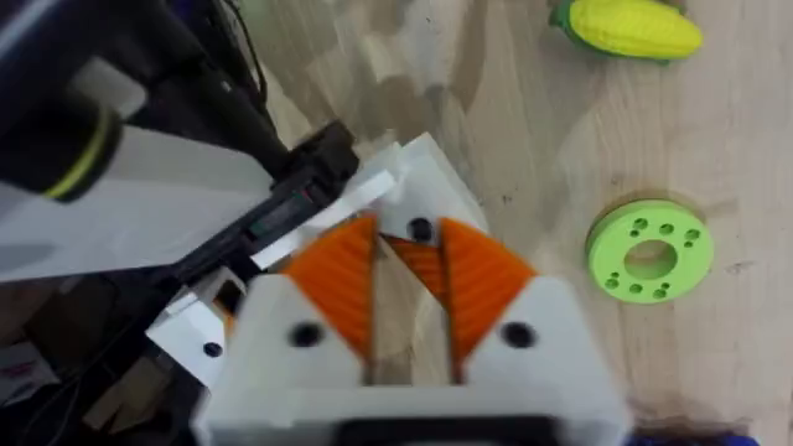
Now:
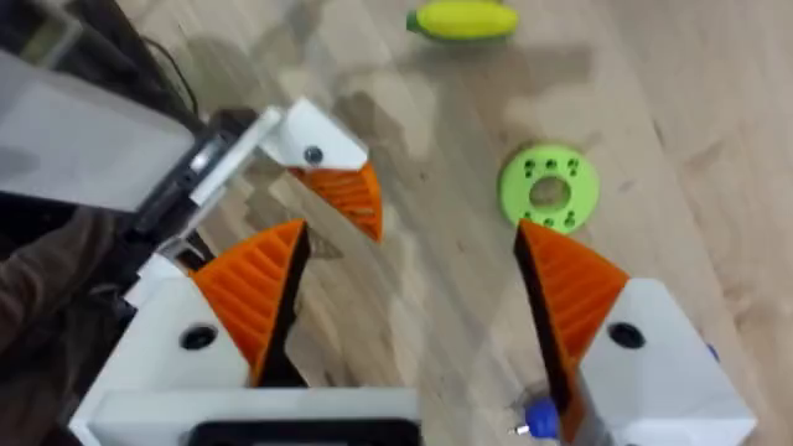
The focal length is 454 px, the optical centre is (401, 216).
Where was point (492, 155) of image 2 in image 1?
[596, 195]
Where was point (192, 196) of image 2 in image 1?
[254, 257]
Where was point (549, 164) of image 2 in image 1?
[664, 228]
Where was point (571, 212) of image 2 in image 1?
[667, 284]
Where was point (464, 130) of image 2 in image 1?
[573, 159]
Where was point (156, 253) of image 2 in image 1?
[191, 292]
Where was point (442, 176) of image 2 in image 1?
[529, 204]
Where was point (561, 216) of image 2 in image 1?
[654, 285]
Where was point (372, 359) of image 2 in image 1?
[391, 362]
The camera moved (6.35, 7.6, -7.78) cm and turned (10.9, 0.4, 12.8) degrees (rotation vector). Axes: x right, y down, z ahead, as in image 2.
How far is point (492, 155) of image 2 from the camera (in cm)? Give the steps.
In image 1: (596, 195)
Lens distortion: small
With the camera's turn undone = (596, 195) rotated by (-10.9, -0.4, -12.8) degrees = (592, 239)
Disparity in x = 592 − 492 = 100 px
Pixels from centre = 592 − 401 = 191 px
Depth = (focal length × move right − pixels from centre × move ahead) ÷ disparity = (454 × 6.35 − 191 × (-7.78)) ÷ 100 = (2882.9 − (-1485.98)) ÷ 100 = 4368.88 ÷ 100 = 43.7 cm
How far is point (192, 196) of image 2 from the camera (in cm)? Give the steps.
In image 1: (254, 257)
Lens distortion: small
With the camera's turn undone = (254, 257) rotated by (-10.9, -0.4, -12.8) degrees = (267, 380)
Disparity in y = 380 − 196 = 184 px
Pixels from centre = 380 − 216 = 164 px
Depth = (focal length × move down − pixels from centre × move ahead) ÷ disparity = (454 × 7.6 − 164 × (-7.78)) ÷ 184 = (3450.4 − (-1275.92)) ÷ 184 = 4726.32 ÷ 184 = 25.7 cm
